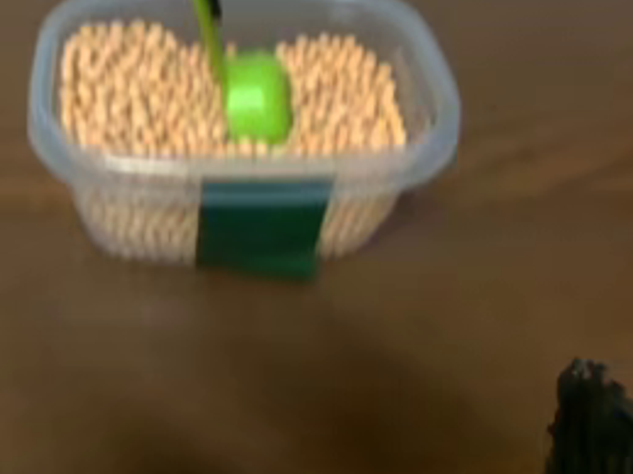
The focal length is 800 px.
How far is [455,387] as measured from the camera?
12.24 inches

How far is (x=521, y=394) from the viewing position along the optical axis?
1.031 feet

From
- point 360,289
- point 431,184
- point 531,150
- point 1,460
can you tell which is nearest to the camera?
point 1,460

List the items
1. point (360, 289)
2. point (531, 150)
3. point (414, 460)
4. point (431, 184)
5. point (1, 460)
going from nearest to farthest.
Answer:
point (1, 460) → point (414, 460) → point (360, 289) → point (431, 184) → point (531, 150)

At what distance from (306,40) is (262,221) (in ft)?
0.328

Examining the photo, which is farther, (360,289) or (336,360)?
(360,289)

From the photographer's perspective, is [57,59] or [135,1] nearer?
[57,59]

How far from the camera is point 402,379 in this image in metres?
0.309

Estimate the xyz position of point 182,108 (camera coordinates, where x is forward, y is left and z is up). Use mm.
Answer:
(313, 54, 51)

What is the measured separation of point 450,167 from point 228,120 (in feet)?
0.394

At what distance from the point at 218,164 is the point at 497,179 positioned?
168mm

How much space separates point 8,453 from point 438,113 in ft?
0.633

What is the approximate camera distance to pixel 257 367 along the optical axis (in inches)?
11.89

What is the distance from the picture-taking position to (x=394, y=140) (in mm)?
321

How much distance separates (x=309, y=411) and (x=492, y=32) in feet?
0.880

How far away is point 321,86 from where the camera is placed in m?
0.340

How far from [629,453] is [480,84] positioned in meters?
0.363

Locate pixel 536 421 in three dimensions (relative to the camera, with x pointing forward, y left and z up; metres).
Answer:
(0.307, -0.075, -0.064)

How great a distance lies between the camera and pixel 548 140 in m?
0.413

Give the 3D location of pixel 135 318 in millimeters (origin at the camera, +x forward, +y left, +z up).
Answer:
(306, 71, -32)

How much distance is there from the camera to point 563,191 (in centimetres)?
38.9

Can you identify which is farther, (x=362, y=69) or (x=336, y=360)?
(x=362, y=69)

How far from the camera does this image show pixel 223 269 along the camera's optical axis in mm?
329
